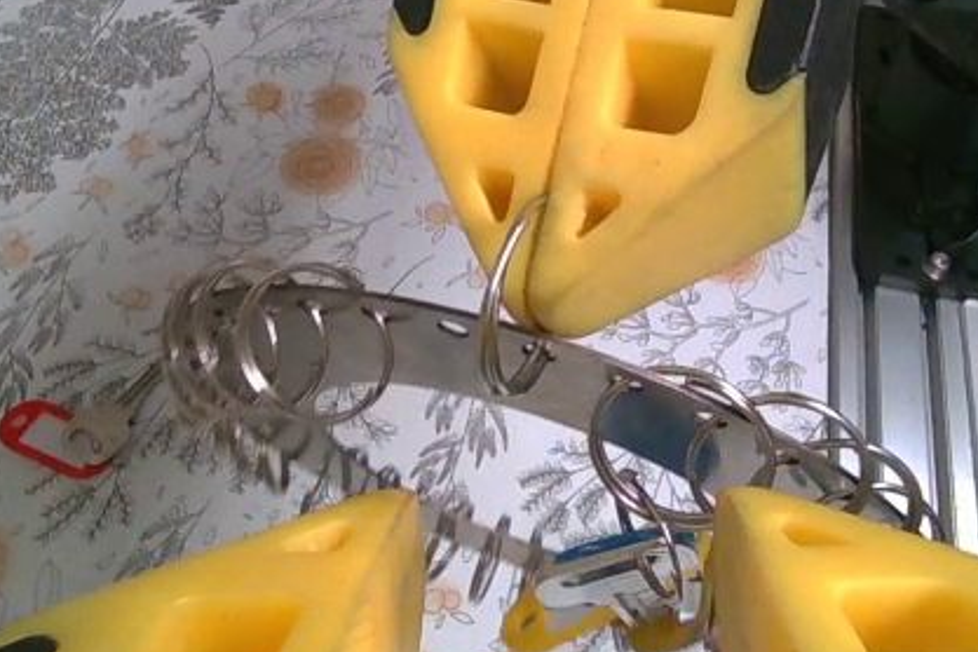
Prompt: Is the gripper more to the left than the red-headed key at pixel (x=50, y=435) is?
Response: no

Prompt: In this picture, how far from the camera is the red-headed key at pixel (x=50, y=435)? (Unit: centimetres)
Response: roughly 36.1 cm

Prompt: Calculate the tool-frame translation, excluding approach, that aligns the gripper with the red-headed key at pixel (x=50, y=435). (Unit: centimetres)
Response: 20.2 cm to the left, 17.1 cm down

